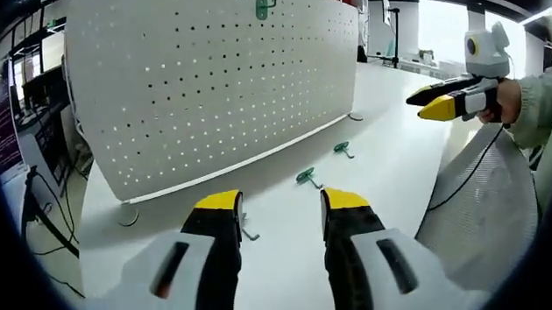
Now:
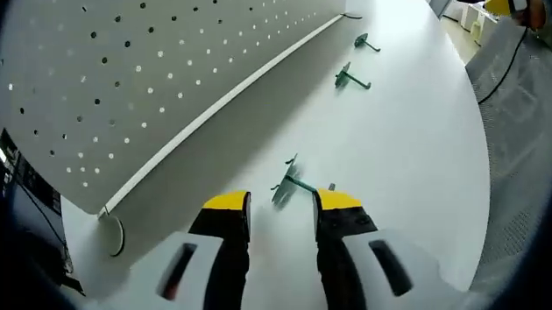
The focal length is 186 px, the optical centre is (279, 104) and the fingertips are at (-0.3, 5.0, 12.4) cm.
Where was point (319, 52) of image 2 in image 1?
[311, 148]
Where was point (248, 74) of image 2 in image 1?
[253, 155]
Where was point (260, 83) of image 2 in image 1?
[260, 162]
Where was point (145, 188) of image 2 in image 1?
[163, 200]
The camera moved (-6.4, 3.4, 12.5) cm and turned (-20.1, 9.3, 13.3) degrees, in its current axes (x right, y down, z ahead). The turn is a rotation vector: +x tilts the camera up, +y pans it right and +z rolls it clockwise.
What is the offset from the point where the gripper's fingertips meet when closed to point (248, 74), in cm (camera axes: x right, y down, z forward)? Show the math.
Same point in image 1: (253, 155)
Lens distortion: too large to triangulate
Depth by eye ≈ 25.8 cm
Right of the camera ≈ -4.5 cm
Down from the camera ≈ -4.2 cm
Offset = (right, down, depth) − fingertips = (-4.5, -4.2, 25.8) − (-0.3, 5.0, 12.4) = (-4.2, -9.2, 13.4) cm
Would closing now pinch that exact spot? no
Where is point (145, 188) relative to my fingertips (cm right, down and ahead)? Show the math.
Same point in image 1: (163, 200)
Lens distortion: too large to triangulate
Depth by eye ≈ 14.8 cm
Right of the camera ≈ -14.8 cm
Down from the camera ≈ 9.3 cm
Offset = (right, down, depth) − fingertips = (-14.8, 9.3, 14.8) − (-0.3, 5.0, 12.4) = (-14.5, 4.3, 2.4) cm
Would closing now pinch that exact spot? no
